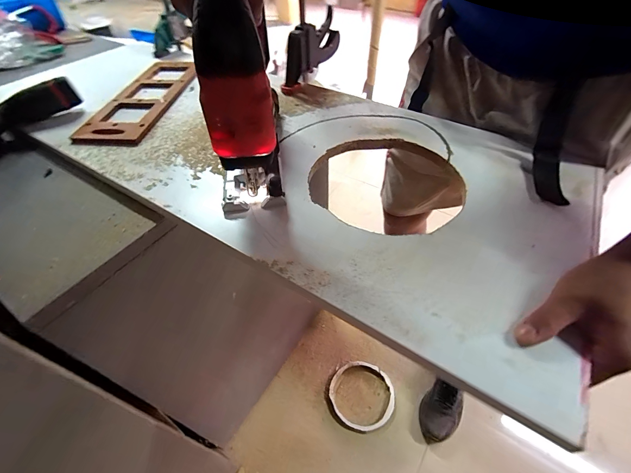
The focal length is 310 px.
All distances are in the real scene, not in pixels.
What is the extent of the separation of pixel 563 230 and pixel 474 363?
20.4 cm

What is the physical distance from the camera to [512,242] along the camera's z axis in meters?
0.340

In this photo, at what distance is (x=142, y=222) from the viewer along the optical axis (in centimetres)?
39.1

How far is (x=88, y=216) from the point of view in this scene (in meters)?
0.401

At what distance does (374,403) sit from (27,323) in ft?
2.880

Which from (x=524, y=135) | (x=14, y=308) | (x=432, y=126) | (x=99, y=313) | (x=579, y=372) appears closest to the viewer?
(x=579, y=372)

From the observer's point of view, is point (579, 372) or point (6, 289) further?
point (6, 289)

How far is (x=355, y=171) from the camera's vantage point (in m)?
1.317

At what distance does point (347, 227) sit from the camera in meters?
0.351

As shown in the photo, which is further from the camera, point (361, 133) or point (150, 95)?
point (150, 95)

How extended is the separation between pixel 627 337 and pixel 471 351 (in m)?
0.117

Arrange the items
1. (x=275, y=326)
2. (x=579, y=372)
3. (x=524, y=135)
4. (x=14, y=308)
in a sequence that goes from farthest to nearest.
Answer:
1. (x=275, y=326)
2. (x=524, y=135)
3. (x=14, y=308)
4. (x=579, y=372)

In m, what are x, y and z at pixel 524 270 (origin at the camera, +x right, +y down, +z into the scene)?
(0.211, 0.035, 0.311)

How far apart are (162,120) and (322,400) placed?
0.853 meters

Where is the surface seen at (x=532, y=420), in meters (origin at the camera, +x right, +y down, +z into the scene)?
(0.158, 0.134, 0.225)

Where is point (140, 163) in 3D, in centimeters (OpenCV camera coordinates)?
(-25.0, -10.5, 44.3)

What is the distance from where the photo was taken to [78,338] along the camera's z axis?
0.362 metres

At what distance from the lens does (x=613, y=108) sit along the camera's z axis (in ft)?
1.279

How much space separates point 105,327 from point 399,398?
0.836 m

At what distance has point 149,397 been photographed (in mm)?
537

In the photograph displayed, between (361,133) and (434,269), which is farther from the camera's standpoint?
(361,133)

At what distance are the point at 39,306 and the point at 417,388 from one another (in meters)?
0.940

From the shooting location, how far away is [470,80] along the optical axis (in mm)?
483
